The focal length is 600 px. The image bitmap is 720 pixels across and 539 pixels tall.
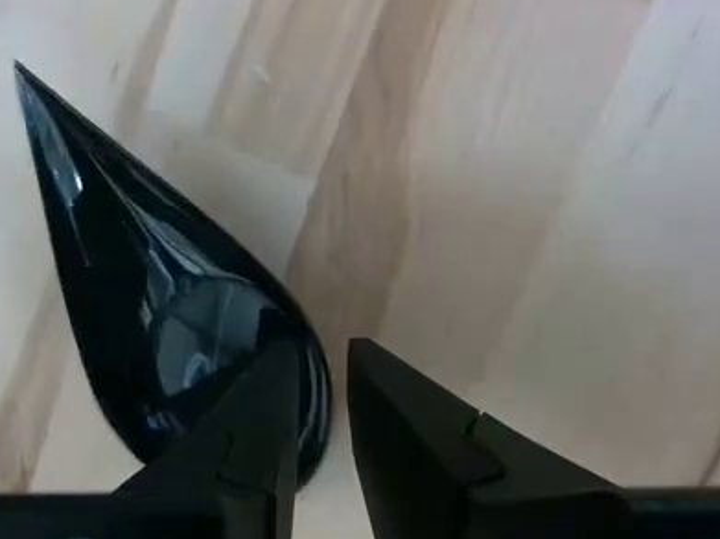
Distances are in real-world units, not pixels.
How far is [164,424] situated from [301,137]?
6.3 centimetres

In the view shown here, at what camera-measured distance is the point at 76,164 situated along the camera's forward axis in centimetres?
10.6

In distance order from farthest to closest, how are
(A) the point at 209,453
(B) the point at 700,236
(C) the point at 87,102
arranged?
(C) the point at 87,102 > (B) the point at 700,236 > (A) the point at 209,453

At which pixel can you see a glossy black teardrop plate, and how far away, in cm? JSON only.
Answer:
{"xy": [151, 293], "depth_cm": 11.1}

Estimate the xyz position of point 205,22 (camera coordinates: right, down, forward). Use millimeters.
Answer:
(-33, -52, 123)

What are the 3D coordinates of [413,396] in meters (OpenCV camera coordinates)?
(0.007, 0.017, 0.082)

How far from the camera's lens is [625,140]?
10.7 centimetres

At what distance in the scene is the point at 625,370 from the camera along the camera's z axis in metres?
0.109

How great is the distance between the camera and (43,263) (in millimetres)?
136

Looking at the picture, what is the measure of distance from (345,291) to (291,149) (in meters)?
0.030

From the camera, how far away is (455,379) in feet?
0.379

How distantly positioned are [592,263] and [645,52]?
3.6cm

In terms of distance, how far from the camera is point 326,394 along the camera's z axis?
0.389 ft

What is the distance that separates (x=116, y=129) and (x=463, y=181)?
0.077 metres

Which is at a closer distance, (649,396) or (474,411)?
(474,411)

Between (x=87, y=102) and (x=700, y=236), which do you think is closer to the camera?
(x=700, y=236)

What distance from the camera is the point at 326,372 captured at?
119mm

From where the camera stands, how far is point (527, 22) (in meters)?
0.109
